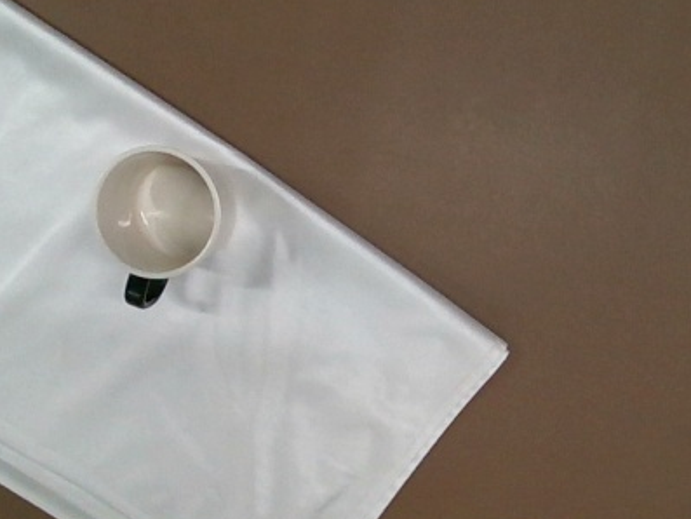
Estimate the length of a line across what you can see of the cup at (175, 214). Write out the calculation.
Real span ≈ 9.9 cm
Edges: (105, 241), (219, 198)
Span in pixels = √((219 - 105)² + (241 - 198)²) = 122 px
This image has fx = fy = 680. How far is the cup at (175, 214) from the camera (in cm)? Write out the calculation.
Depth = focal length · real span / span in pixels = 680 · 9.9 / 122 = 55.2 cm
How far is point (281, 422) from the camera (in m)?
0.59
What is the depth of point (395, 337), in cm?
57.8
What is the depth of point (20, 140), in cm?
56.0
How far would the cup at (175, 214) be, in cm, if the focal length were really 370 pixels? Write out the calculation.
Depth = focal length · real span / span in pixels = 370 · 9.9 / 122 = 30.0 cm
